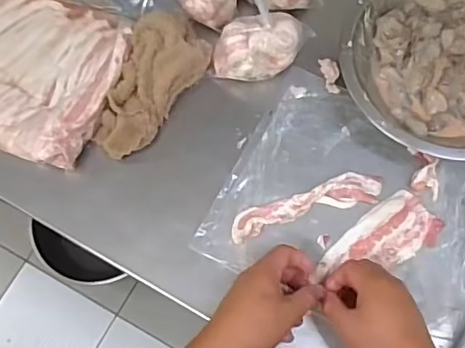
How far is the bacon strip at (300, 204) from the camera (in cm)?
59.2
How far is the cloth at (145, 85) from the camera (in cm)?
61.8
